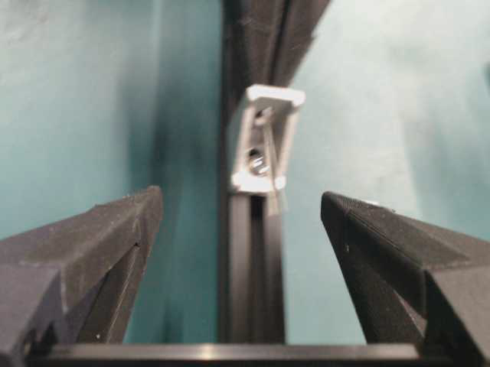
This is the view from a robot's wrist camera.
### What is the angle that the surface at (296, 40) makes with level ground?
40°

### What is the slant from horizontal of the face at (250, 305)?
35°

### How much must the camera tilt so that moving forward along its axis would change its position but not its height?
58°

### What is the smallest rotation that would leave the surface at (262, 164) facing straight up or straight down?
14°

